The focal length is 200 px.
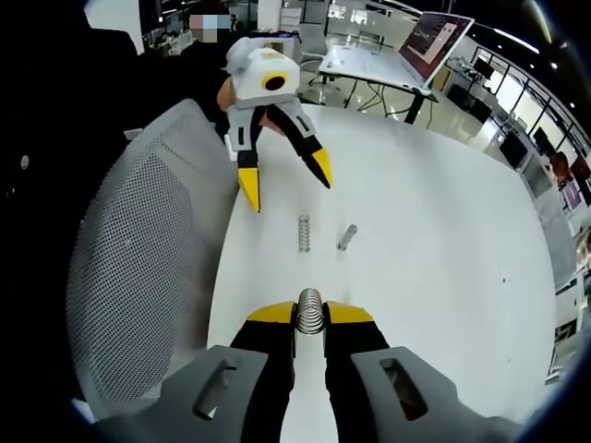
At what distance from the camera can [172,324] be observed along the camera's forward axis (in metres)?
0.182

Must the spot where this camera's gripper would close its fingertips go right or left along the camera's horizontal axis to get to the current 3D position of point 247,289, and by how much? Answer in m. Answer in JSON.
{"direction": "left", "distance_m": 0.079}

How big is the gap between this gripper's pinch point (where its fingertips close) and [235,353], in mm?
76

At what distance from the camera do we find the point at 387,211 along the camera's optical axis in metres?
0.318

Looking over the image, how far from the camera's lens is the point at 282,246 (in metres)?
0.275

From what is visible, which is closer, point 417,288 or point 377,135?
point 417,288

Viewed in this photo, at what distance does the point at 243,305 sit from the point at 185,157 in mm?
223

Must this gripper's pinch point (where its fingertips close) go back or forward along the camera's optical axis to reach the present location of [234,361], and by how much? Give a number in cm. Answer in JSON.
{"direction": "back", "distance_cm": 7.4}

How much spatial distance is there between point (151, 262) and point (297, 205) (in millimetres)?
231

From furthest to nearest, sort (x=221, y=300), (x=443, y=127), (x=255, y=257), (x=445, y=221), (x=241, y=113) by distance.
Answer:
(x=443, y=127)
(x=445, y=221)
(x=255, y=257)
(x=221, y=300)
(x=241, y=113)

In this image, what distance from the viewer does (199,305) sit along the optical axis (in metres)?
0.240

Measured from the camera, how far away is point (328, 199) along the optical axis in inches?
12.65

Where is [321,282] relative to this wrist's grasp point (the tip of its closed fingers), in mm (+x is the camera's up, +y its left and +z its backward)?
(-25, -20, -127)

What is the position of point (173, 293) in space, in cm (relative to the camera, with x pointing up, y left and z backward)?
(-9.9, 17.0, -20.0)

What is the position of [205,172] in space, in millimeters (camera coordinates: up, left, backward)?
(74, 157, -280)

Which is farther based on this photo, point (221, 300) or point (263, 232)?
point (263, 232)

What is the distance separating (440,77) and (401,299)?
17.262 ft

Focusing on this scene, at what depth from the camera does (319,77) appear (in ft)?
6.465

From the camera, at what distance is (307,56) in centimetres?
154.7

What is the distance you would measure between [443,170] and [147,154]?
0.599 metres

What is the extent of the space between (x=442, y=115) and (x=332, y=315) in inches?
150.48

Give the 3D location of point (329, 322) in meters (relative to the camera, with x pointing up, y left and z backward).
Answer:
(-0.051, -0.012, -0.085)

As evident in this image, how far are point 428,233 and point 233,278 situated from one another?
0.332 meters

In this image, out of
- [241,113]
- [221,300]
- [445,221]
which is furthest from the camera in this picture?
[445,221]

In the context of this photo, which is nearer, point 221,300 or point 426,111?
point 221,300

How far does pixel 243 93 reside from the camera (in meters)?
0.171

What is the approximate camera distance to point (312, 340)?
0.213 meters
